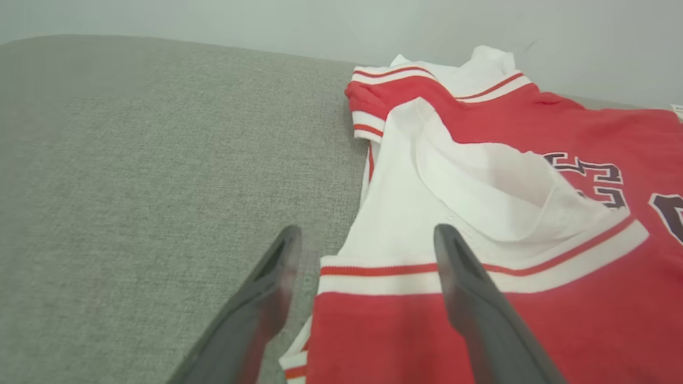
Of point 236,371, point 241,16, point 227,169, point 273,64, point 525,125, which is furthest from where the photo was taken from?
point 241,16

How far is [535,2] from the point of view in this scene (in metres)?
0.415

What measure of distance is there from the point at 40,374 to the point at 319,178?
13.7 cm

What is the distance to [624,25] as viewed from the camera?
1.383 ft

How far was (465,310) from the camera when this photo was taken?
7.5 cm

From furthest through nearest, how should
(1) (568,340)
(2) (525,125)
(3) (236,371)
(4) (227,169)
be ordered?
(2) (525,125)
(4) (227,169)
(1) (568,340)
(3) (236,371)

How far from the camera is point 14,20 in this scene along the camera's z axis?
0.454m

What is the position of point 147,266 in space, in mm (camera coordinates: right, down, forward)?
(-81, 31, 140)

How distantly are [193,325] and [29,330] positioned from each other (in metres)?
0.060

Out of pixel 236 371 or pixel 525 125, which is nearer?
pixel 236 371

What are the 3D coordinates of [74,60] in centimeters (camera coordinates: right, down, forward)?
(-21.2, -10.4, 27.7)

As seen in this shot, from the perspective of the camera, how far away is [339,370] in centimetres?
11.3

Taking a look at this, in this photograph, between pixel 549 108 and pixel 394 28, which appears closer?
pixel 549 108

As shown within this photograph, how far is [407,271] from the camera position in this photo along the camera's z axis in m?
0.140

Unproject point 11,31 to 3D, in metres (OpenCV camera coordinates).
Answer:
(-0.442, -0.215, 0.462)

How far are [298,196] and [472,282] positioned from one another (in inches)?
4.32

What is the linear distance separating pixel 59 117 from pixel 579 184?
0.325 metres

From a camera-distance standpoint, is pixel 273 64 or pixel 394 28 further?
pixel 394 28

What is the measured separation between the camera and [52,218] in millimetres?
155

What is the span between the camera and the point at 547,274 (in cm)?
14.3

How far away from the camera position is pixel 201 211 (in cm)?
16.2

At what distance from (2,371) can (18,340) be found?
11 millimetres

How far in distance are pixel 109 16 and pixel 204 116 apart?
0.361 meters
